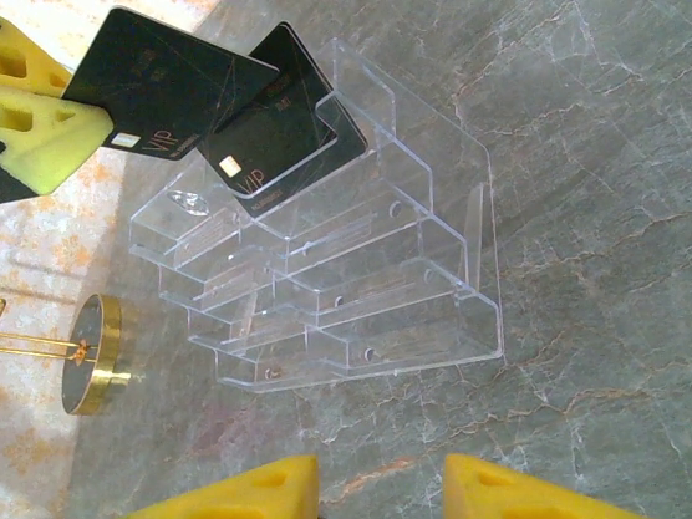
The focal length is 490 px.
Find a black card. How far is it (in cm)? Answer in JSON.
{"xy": [167, 86], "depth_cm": 17.1}
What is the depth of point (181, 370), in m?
0.44
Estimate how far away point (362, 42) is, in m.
0.34
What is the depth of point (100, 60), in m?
0.15
